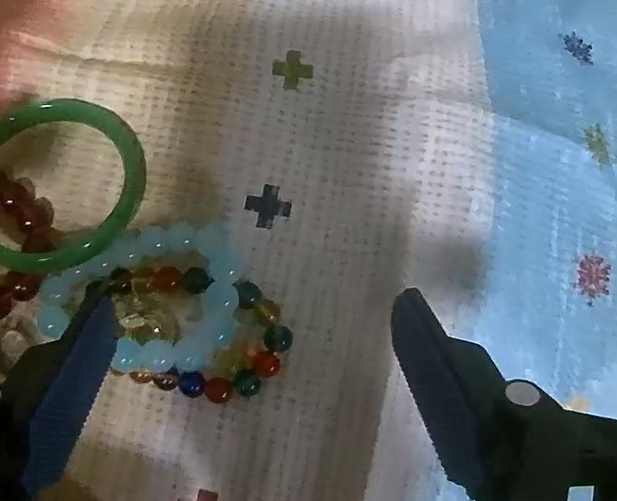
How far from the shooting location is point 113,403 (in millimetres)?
153

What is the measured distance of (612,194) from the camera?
18.5 centimetres

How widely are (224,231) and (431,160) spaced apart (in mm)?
82

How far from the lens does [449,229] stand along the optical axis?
17.3cm

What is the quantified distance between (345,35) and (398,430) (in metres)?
0.16

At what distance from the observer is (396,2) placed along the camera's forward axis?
0.642ft

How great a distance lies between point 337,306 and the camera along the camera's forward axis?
0.17m

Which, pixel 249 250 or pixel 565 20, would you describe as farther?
pixel 565 20

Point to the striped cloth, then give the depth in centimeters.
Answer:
(380, 47), 18.9 centimeters

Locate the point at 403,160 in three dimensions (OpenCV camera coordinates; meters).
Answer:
(0.037, -0.034, 0.177)

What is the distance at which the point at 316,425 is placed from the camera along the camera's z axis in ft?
0.52

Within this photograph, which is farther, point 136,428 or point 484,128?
point 484,128

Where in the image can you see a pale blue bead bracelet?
(185,360)

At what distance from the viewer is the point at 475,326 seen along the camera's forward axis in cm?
16.8

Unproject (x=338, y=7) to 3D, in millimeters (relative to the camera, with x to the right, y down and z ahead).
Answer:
(15, -106, 192)

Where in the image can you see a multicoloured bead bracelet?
[255,378]

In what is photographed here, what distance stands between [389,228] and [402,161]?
2.7 centimetres

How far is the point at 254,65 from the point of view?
182 millimetres

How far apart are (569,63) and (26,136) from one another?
0.831 ft
